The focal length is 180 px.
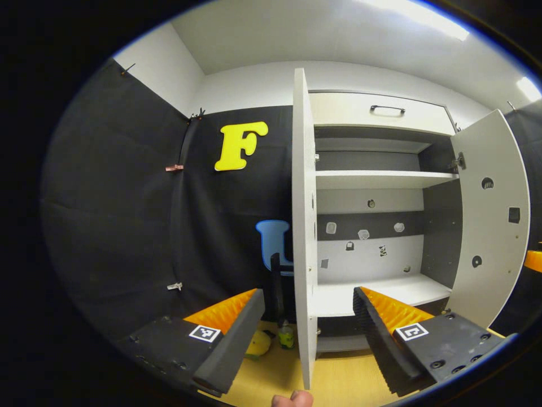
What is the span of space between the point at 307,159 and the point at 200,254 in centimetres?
82.2

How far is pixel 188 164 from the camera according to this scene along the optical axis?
90.3 centimetres

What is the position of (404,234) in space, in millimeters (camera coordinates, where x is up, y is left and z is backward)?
(-149, -542, -584)

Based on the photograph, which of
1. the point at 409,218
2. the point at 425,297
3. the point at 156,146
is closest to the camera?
the point at 425,297

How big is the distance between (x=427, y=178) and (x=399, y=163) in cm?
26.2

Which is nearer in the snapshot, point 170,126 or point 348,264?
point 348,264

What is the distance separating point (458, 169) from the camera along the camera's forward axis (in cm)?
29.4

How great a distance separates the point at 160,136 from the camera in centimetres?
78.7

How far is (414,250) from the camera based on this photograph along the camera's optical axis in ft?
1.845

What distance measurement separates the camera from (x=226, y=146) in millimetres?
865

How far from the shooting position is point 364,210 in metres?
0.644

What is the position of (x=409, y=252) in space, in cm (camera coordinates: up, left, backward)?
(-23.9, -57.2, -56.9)

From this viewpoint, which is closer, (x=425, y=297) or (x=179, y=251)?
(x=425, y=297)

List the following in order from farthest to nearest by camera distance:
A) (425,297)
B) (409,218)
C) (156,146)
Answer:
(156,146), (409,218), (425,297)

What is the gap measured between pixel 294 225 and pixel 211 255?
0.764 metres

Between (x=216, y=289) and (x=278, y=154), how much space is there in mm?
829

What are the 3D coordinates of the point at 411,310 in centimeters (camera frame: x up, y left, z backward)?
(-7.7, -8.2, -6.7)

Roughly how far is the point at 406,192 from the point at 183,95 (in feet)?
4.850

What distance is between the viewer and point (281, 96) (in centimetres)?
86.4

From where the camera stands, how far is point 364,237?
63.6 centimetres

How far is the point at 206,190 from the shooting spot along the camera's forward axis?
0.861m

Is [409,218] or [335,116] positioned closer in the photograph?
[335,116]

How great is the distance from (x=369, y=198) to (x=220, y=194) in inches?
26.22
